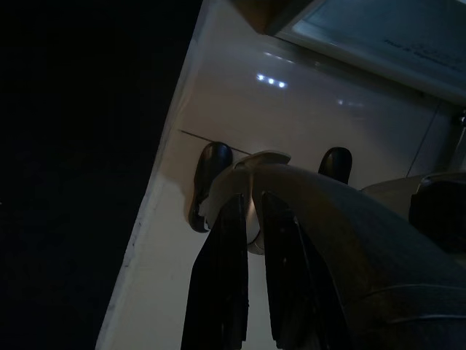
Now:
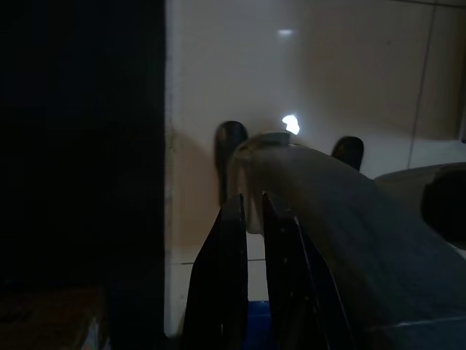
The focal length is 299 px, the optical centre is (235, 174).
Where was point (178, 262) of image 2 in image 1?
[116, 295]
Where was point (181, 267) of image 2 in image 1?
[118, 301]
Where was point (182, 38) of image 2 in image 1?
[186, 88]
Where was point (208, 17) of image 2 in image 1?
[217, 76]
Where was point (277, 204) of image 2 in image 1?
on the gripper
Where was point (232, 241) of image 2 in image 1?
on the gripper
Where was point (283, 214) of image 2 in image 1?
on the gripper
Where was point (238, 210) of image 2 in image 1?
on the gripper
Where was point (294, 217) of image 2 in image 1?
on the gripper
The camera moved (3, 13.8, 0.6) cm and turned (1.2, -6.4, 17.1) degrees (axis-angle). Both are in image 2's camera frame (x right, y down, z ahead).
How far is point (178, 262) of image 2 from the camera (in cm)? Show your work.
Match in image 1: (116, 295)
Lens distortion: small
Without the rotation = (116, 295) rotated by (-1.2, 6.4, -17.1) degrees = (192, 323)
Disparity in y = 323 - 262 = 61 px
Pixels from centre = 323 - 174 = 149 px
Depth = (focal length * move down - pixels from centre * move ahead) / disparity = (299 * 13.8 - 149 * 0.6) / 61 = (4126.2 - 89.4) / 61 = 4036.8 / 61 = 66.2 cm
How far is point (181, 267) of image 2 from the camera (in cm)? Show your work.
Match in image 1: (118, 301)
Lens distortion: small
Without the rotation = (118, 301) rotated by (-1.2, 6.4, -17.1) degrees = (196, 328)
Disparity in y = 328 - 267 = 61 px
Pixels from centre = 328 - 174 = 154 px
Depth = (focal length * move down - pixels from centre * move ahead) / disparity = (299 * 13.8 - 154 * 0.6) / 61 = (4126.2 - 92.4) / 61 = 4033.8 / 61 = 66.1 cm
